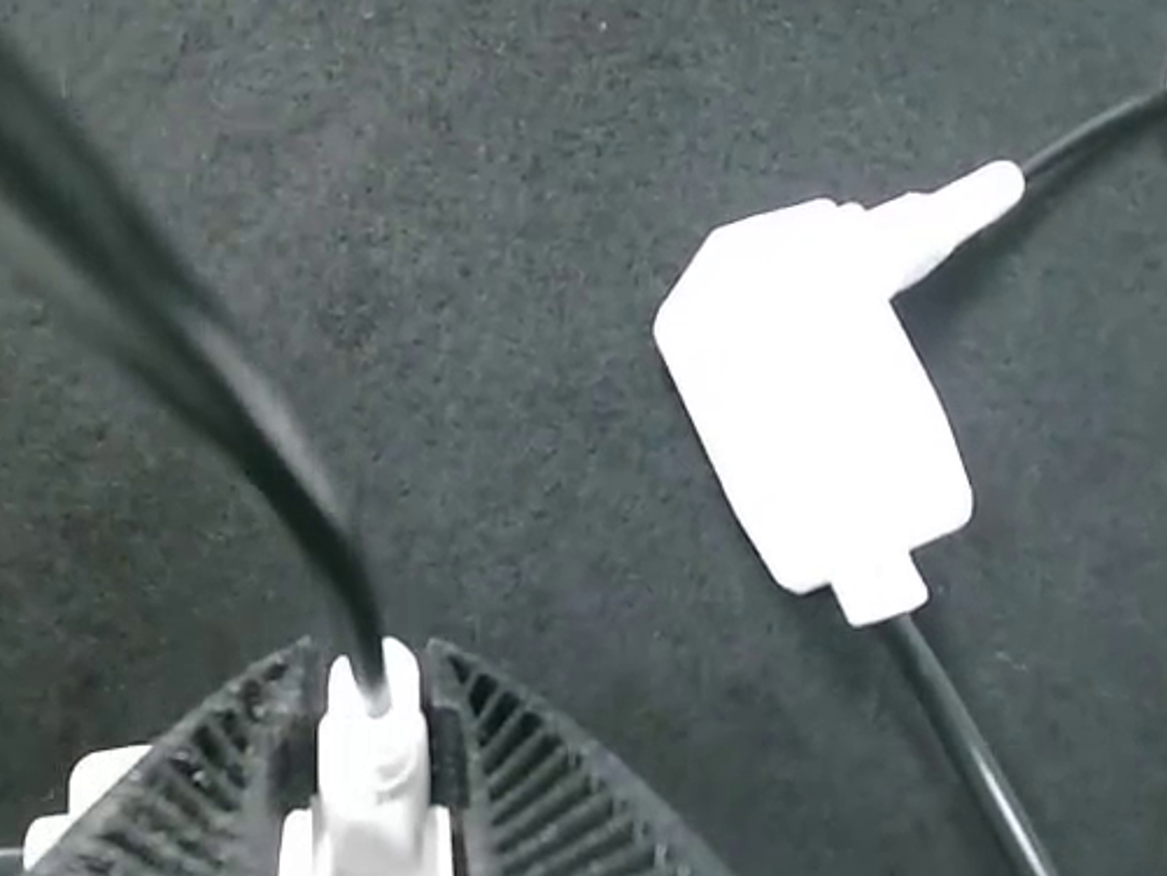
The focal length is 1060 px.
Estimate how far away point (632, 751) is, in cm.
15.1
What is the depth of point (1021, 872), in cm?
14.4
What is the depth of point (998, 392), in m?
0.163
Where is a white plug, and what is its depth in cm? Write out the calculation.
Pixel: (797, 371)
Endpoints: (785, 588), (846, 207)
Apparent span = √((846 - 785)² + (588 - 207)²) = 386 px
Real span ≈ 5.3 cm
Distance from the camera = focal length · real span / apparent span = 1060 · 5.3 / 386 = 14.6 cm
